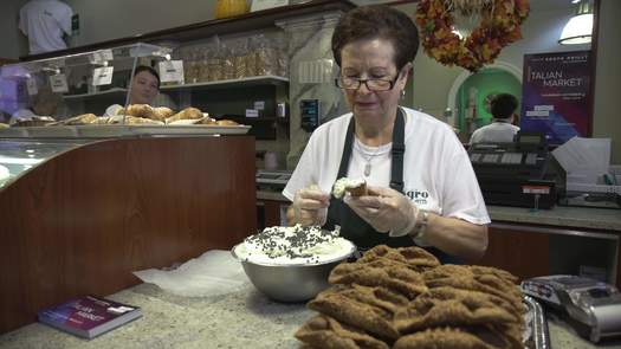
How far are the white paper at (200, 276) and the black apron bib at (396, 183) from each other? 0.54 meters.
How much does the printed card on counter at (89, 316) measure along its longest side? 0.20 meters.
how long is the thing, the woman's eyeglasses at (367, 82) 0.15 meters.
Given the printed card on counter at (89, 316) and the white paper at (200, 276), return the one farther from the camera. The white paper.
